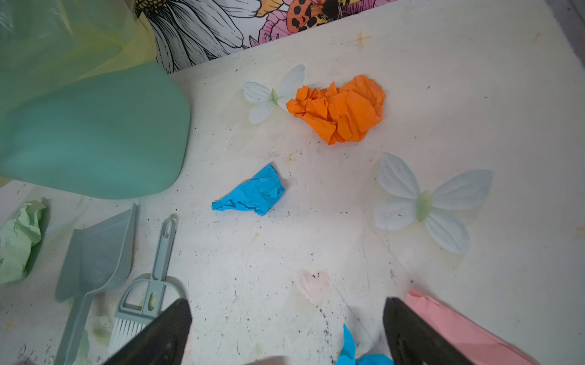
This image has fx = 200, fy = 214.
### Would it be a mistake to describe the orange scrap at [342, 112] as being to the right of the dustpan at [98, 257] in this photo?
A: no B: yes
A

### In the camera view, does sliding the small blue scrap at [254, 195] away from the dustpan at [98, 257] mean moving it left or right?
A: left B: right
B

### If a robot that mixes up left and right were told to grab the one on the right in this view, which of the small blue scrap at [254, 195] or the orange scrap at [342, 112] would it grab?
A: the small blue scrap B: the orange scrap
A

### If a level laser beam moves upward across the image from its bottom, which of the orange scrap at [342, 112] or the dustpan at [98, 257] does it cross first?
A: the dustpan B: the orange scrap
A

